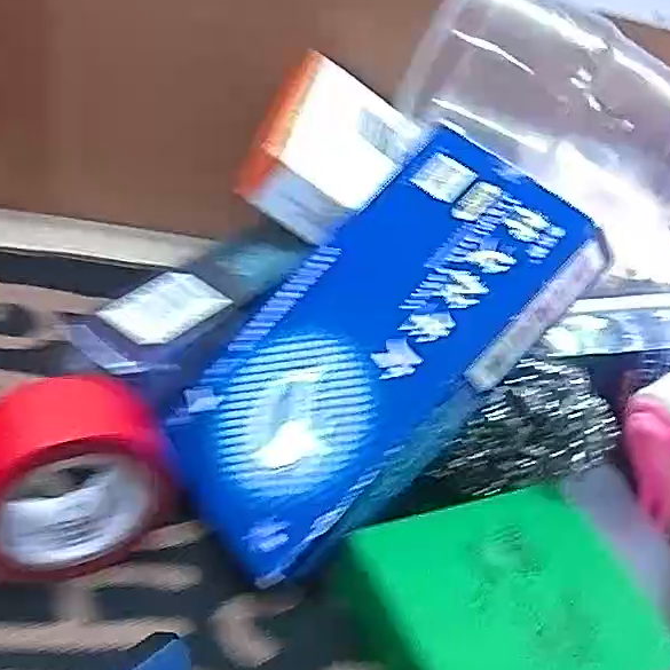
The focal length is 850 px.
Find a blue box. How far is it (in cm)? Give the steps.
Location: (368, 357)
Edges: (212, 528), (533, 180)
Size in pixels = sqrt((533 - 212)**2 + (528 - 180)**2) = 473 px
Real size ~ 11.0 cm
Depth = focal length * real size / size in pixels = 850 * 11.0 / 473 = 19.8 cm
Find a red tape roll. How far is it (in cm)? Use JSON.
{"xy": [88, 496], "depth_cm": 17.8}
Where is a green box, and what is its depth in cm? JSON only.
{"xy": [502, 615], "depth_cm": 18.0}
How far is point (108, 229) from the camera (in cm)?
29.2
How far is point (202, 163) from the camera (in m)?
0.283
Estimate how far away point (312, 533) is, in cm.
18.3
